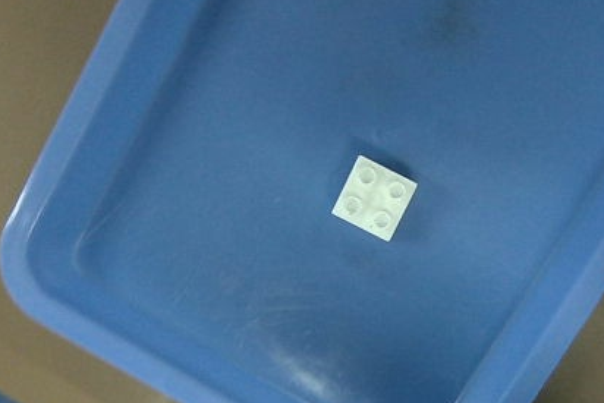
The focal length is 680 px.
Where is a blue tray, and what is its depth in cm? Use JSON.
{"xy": [540, 72], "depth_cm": 34.4}
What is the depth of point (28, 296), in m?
0.33
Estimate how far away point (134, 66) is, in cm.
32.8
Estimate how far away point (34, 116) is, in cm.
35.5
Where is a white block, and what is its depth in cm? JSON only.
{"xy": [377, 195], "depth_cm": 33.4}
